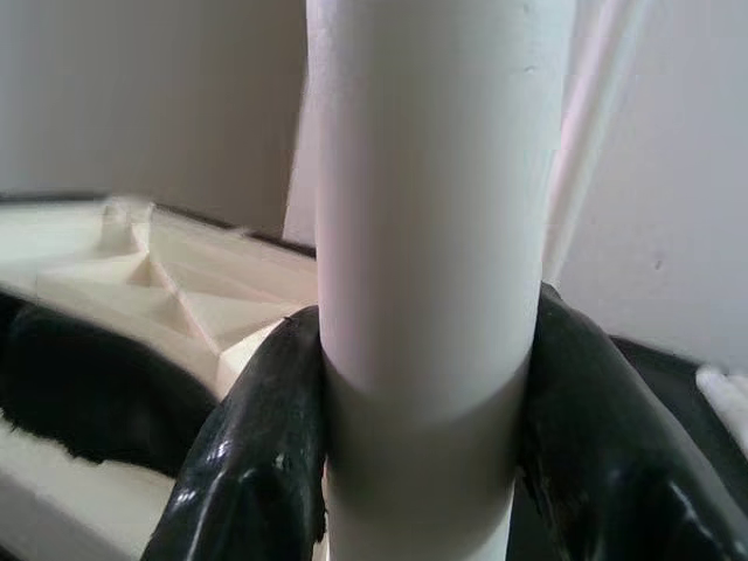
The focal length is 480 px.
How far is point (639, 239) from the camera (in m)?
0.51
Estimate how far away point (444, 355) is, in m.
0.06
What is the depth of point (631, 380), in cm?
6.1
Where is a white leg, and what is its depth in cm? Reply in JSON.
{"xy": [440, 99], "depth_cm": 5.6}
